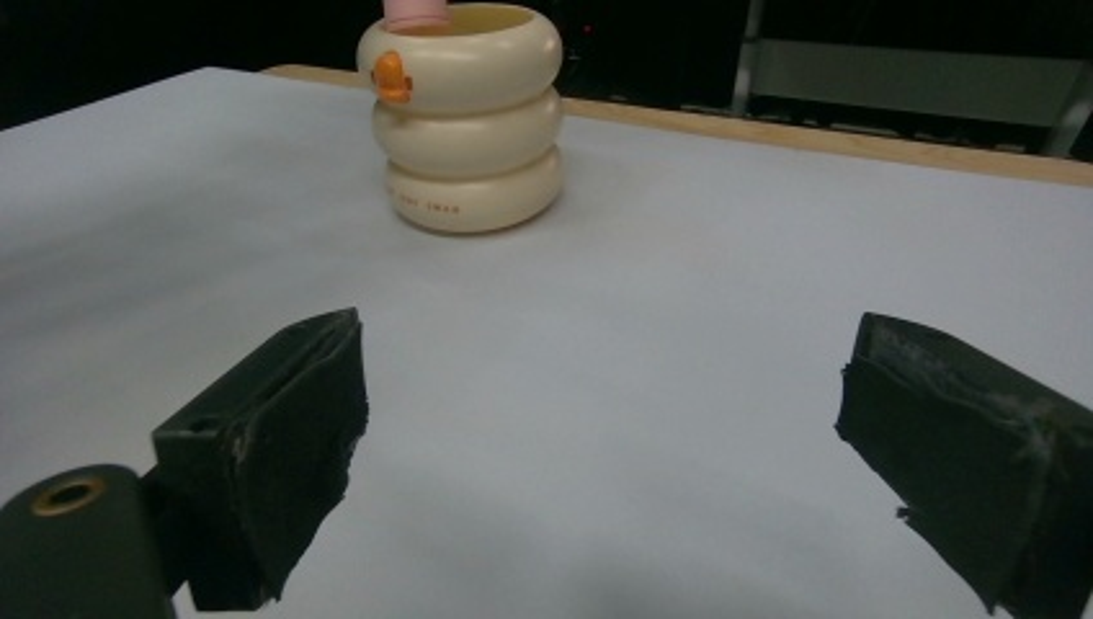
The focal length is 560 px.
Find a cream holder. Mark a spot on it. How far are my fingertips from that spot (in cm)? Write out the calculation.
Where the fingertips would meet: pixel (589, 341), depth ≈ 11.2 cm
Cream holder: pixel (460, 76), depth ≈ 24.9 cm
Ahead = object depth - fingertip depth = 24.9 - 11.2 = 13.7 cm
Right of the fingertips ≈ -4.7 cm
Down from the fingertips ≈ -11.0 cm
Straight-line distance = sqrt(ahead^2 + right^2 + down^2) = sqrt(13.7^2 + (-4.7)^2 + (-11.0)^2) = 18.2 cm
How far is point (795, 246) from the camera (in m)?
0.285
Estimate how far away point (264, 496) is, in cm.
6.2
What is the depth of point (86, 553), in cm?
4.9
